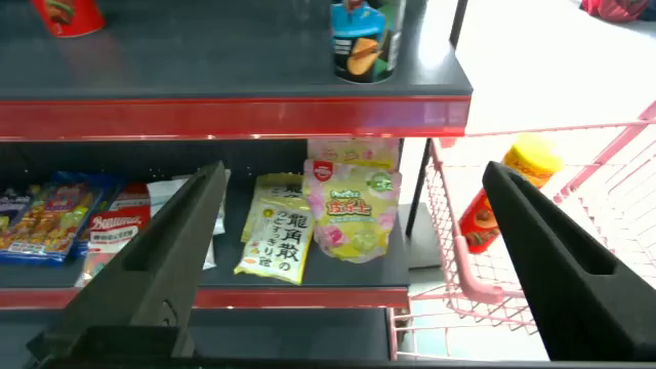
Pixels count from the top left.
If you measured straight from point (329, 160) to point (503, 200) with a ruler, what would you get (mm)?
Answer:
Roughly 541 mm.
Is point (33, 200) in front of point (96, 285), as seen from the camera?
Answer:
No
How far does point (138, 192) lie from the point of view of this shot (mm)?
Answer:
Approximately 788 mm.
